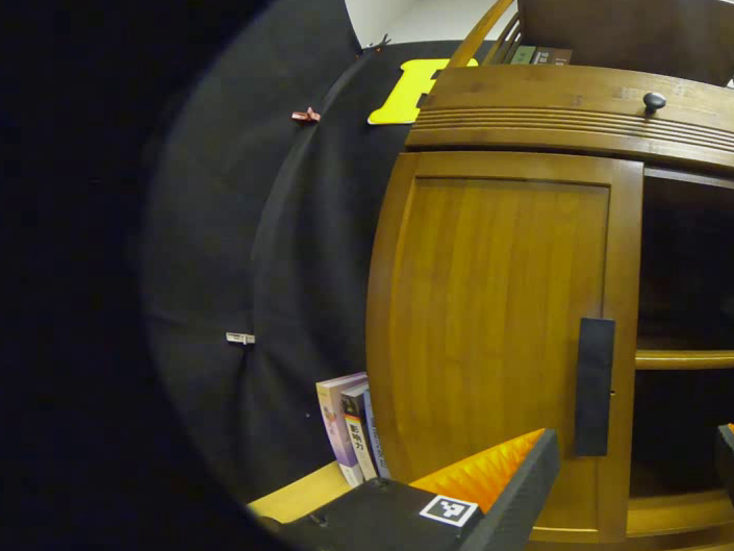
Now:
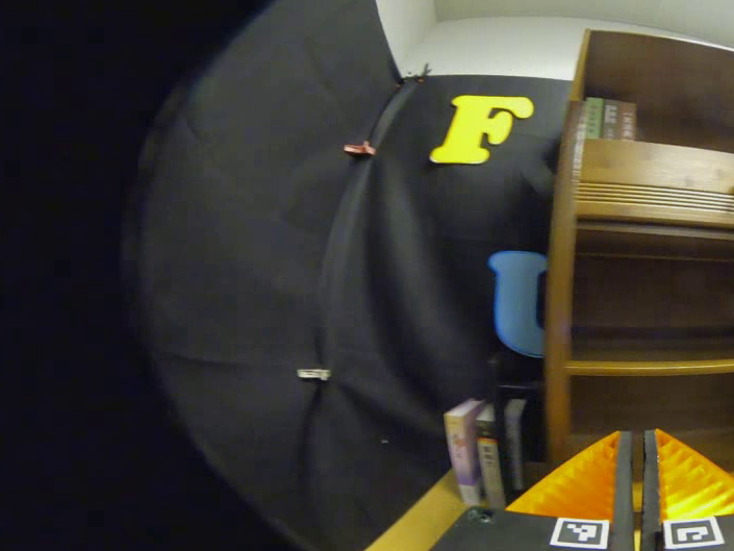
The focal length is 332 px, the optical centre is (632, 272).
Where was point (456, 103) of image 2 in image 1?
[404, 67]
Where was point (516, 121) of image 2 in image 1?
hidden
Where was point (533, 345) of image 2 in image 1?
hidden
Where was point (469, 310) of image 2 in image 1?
hidden
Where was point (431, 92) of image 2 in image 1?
[384, 59]
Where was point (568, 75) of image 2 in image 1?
hidden
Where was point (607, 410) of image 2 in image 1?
hidden
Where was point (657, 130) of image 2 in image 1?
hidden
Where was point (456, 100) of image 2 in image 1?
[405, 64]
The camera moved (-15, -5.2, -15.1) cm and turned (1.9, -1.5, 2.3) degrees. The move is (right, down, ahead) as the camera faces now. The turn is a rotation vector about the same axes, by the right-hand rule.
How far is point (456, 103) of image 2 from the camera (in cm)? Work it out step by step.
In image 1: (404, 67)
Lens distortion: too large to triangulate
Depth ≈ 88.0 cm
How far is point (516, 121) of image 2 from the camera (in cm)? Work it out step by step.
In image 1: hidden, so can't triangulate
Depth ≈ 93.4 cm
